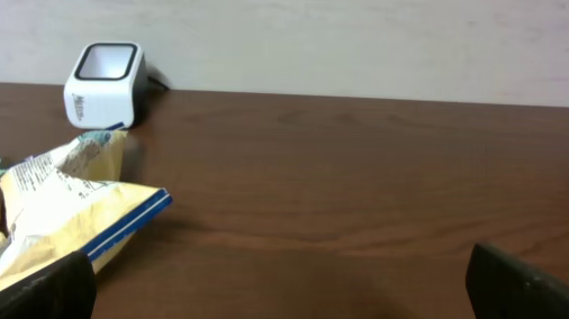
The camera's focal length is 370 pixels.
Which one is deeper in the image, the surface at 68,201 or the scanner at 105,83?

the scanner at 105,83

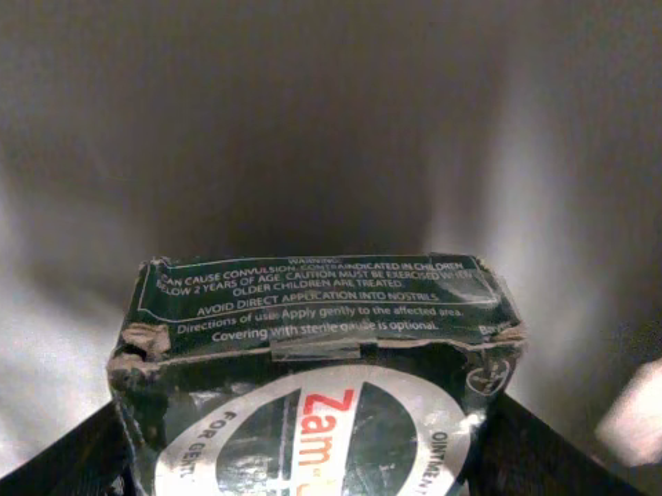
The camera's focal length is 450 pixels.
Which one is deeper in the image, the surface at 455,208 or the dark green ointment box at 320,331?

the surface at 455,208

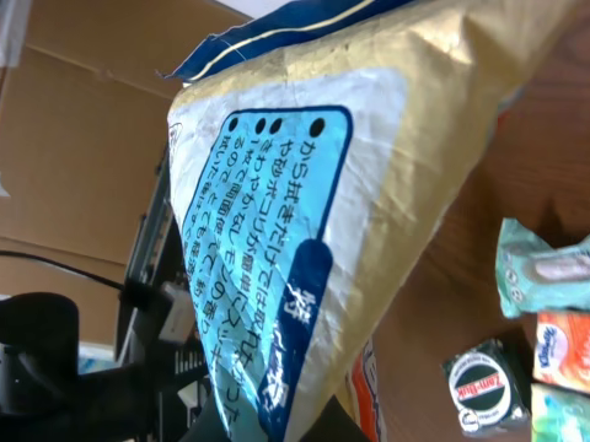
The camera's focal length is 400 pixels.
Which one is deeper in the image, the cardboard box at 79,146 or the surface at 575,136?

the cardboard box at 79,146

